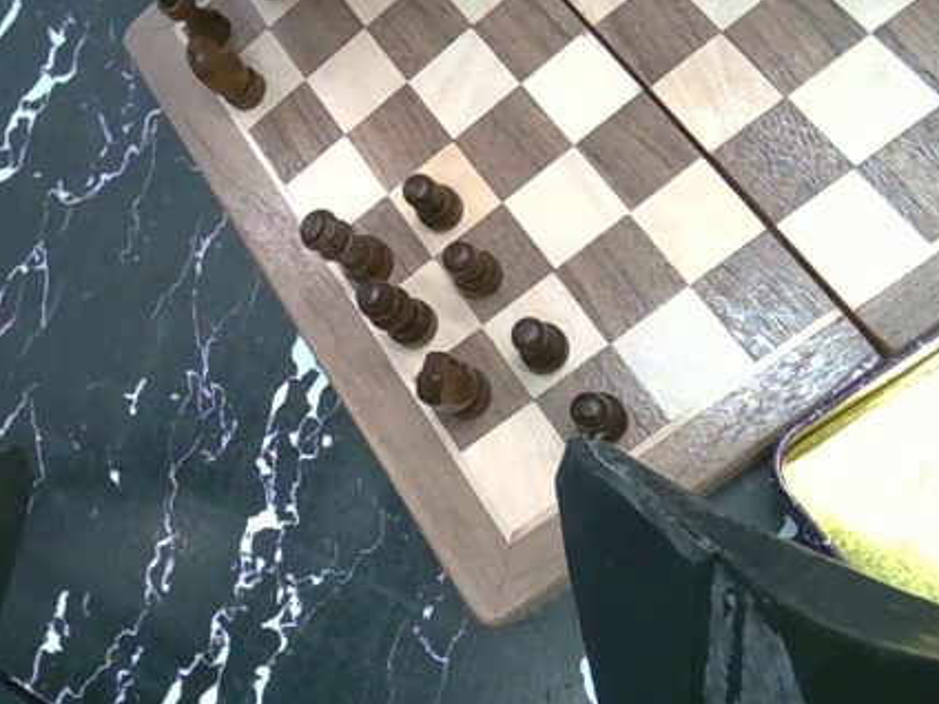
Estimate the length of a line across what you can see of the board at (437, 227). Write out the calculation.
Real size ≈ 14.2 cm
Endpoints: (304, 334), (632, 74)
Size in the image = √((632 - 304)² + (334 - 74)²) = 419 px
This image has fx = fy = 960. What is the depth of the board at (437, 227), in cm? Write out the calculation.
Distance from the camera = focal length × real size / size in the image = 960 × 14.2 / 419 = 32.5 cm
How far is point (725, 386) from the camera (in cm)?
28.6
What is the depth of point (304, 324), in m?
0.350
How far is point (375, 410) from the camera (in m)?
0.332
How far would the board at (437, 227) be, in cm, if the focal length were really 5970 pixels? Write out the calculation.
Distance from the camera = focal length × real size / size in the image = 5970 × 14.2 / 419 = 202.3 cm
